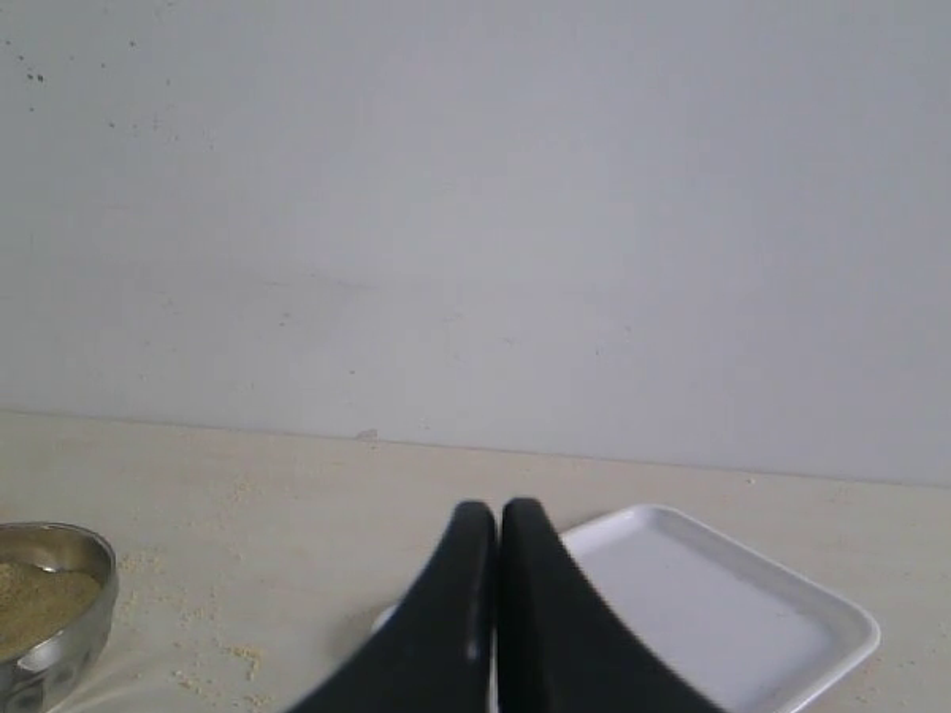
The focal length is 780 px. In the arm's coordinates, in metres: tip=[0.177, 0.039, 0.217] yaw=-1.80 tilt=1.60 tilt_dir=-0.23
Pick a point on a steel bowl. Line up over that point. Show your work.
Steel bowl: at (40, 674)
Going straight down, the gripper lands: below the picture
Gap right in the picture ≈ -0.212 m
Gap up in the picture ≈ 0.197 m
Picture right, in the arm's axes = (cos(yaw), sin(yaw)) = (cos(-1.80), sin(-1.80)) = (-0.227, -0.974)
Picture up, in the arm's axes = (-sin(yaw), cos(yaw)) = (0.974, -0.227)
Move = gap right × picture right + gap up × picture up = -0.212 × (-0.227, -0.974) + 0.197 × (0.974, -0.227) = (0.240, 0.162) m
Goal = tip + move = (0.177, 0.039) + (0.240, 0.162) = (0.417, 0.201) m
Length of the move = √(0.240² + 0.162²) = 0.290 m
Lined up already (within 0.02 m)? 0.290 ≥ 0.02, so no
